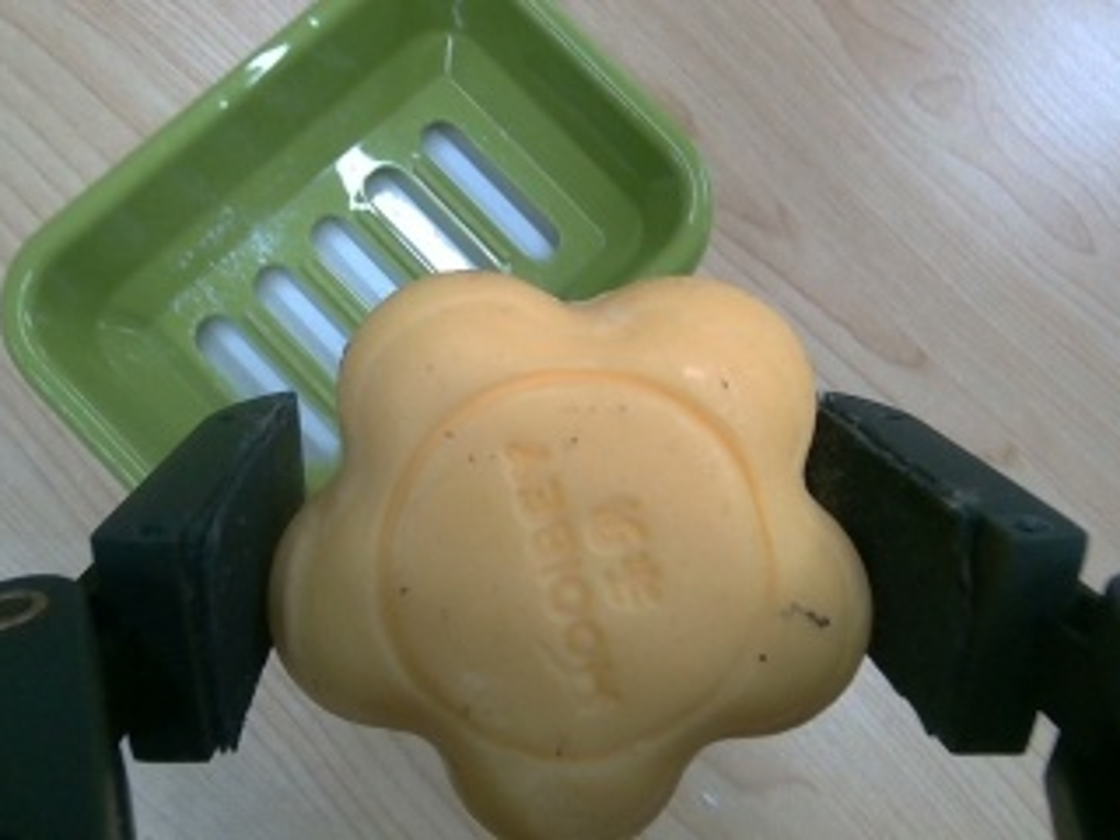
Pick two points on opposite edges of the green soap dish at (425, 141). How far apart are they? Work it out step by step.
Physical span ≈ 13.2 cm
Edge pixels: (45, 400), (619, 70)
Span in pixels = √((619 − 45)² + (400 − 70)²) = 662 px
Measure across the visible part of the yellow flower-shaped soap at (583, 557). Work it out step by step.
Physical span ≈ 5.7 cm
Edge pixels: (282, 552), (856, 562)
Span in pixels = √((856 − 282)² + (562 − 552)²) = 574 px
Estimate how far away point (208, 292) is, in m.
0.171
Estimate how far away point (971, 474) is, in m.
0.074
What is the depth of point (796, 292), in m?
0.194
